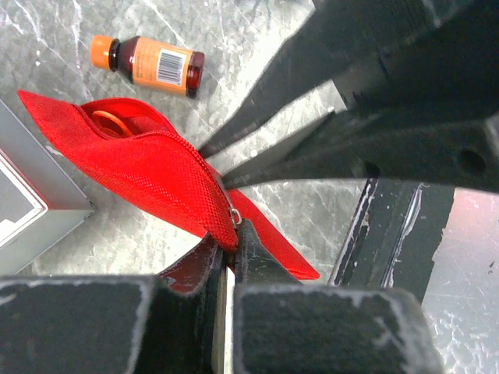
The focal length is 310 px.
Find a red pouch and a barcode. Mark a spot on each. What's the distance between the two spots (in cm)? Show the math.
Red pouch: at (137, 157), depth ≈ 12.2 cm
Barcode: at (170, 65), depth ≈ 27.3 cm
Gap across the image ≈ 10.1 cm
Depth gap = 27.3 - 12.2 = 15.1 cm
Distance = sqrt(gap across the image^2 + depth gap^2) = sqrt(10.1^2 + 15.1^2) = 18.2 cm
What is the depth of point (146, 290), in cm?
3.6
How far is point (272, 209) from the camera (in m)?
0.328
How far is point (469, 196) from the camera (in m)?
0.381
